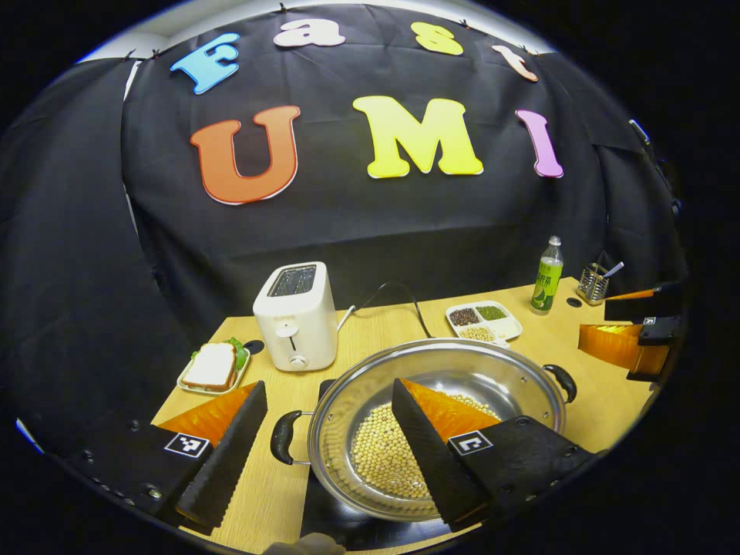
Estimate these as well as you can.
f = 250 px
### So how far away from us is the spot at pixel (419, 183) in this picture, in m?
0.583 metres

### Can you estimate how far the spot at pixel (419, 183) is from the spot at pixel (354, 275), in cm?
32.3 centimetres

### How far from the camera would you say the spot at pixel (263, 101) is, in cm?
44.2 centimetres

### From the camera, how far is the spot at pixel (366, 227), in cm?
60.4 centimetres

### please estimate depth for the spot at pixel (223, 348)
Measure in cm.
39.9 centimetres

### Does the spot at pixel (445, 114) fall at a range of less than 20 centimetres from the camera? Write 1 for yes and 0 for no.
0

